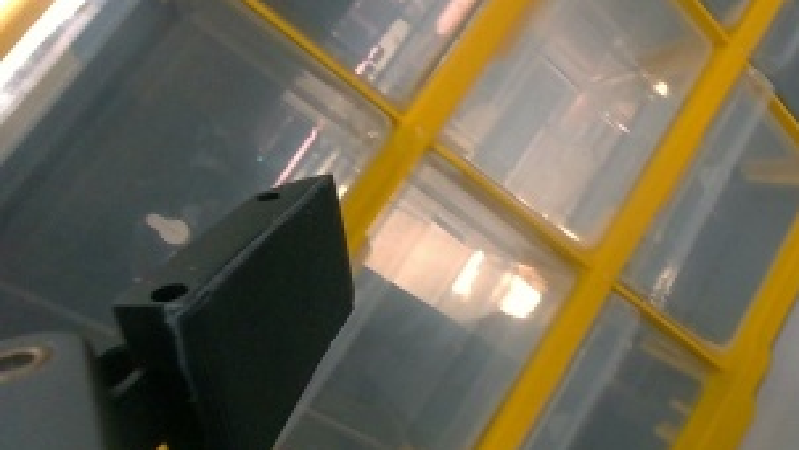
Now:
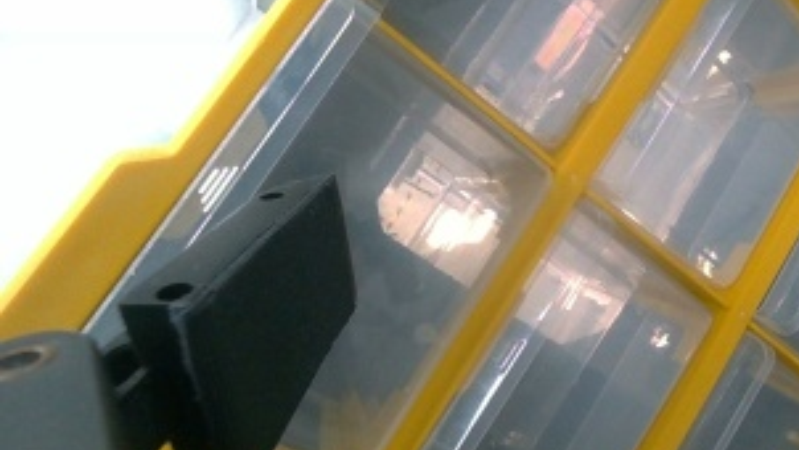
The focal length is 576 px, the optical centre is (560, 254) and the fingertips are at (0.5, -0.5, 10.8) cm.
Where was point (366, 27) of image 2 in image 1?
out of view
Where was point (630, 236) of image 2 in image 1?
[485, 192]
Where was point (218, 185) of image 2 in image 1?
[13, 112]
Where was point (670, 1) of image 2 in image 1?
out of view
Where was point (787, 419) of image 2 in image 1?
[661, 383]
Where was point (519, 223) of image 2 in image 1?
[363, 170]
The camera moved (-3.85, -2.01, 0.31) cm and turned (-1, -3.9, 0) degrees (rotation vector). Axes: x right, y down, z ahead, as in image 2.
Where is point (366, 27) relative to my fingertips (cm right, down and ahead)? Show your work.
Match in image 1: out of view, so can't triangulate
Depth ≈ 15.0 cm
Right of the camera = (x - centre x) × depth / focal length = (366 - 560) × 15.0 / 576 = -5.1 cm
Down from the camera = (y - centre y) × depth / focal length = (27 - 254) × 15.0 / 576 = -5.9 cm
From the fingertips = (right, down, depth) - fingertips = (-5.1, -5.9, 15.0) - (0.5, -0.5, 10.8) = (-5.6, -5.4, 4.2) cm
Would closing now pinch that exact spot? no
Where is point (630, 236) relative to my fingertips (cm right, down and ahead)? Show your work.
Match in image 1: (485, 192)
Lens distortion: small
Corrected for the turn = (485, 192) rotated by (1, 3.9, 0) degrees = (524, 182)
Parallax in x = 524 - 630 = -106 px
Pixels from centre = 524 - 560 = -36 px
Depth = (focal length × move right - pixels from centre × move ahead) / parallax = (576 × (-3.85) - (-36) × 0.31) / (-106) = (-2217.6 - (-11.16)) / (-106) = -2206.44 / (-106) = 20.8 cm
Right of the camera = (x - centre x) × depth / focal length = (630 - 560) × 20.8 / 576 = 2.5 cm
Down from the camera = (y - centre y) × depth / focal length = (236 - 254) × 20.8 / 576 = -0.7 cm
From the fingertips = (right, down, depth) - fingertips = (2.5, -0.7, 20.8) - (0.5, -0.5, 10.8) = (2.0, -0.2, 10.0) cm
Would closing now pinch that exact spot? no
